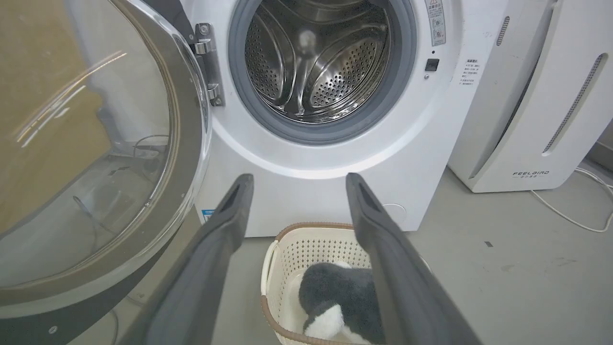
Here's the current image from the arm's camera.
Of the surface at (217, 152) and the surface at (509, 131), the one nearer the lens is the surface at (217, 152).
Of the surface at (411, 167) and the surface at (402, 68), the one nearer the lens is the surface at (402, 68).
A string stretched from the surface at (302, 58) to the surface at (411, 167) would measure 19.3 inches.
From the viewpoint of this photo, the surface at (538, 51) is 22.5 inches away.
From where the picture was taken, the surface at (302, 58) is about 30.1 inches away.
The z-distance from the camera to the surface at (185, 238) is 26.4 inches.
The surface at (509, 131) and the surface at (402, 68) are 20.5 inches apart.
